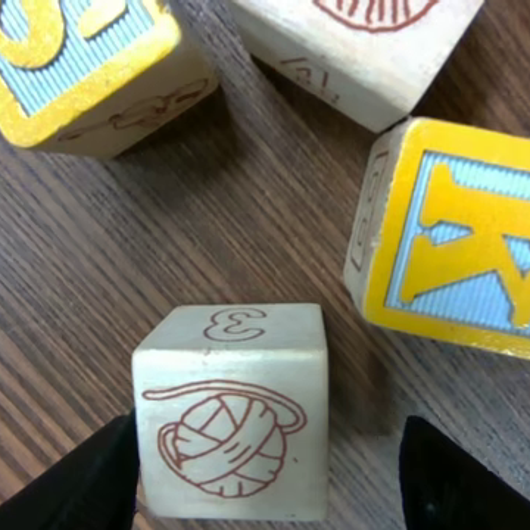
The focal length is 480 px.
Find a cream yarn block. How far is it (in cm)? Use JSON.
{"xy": [231, 427], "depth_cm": 7.7}
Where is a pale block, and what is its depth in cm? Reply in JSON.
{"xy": [357, 43], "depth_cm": 6.3}
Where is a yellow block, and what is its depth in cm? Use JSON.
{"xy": [64, 59], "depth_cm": 6.5}
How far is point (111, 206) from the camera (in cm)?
9.9
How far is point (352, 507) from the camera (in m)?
0.11
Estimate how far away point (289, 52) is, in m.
0.07
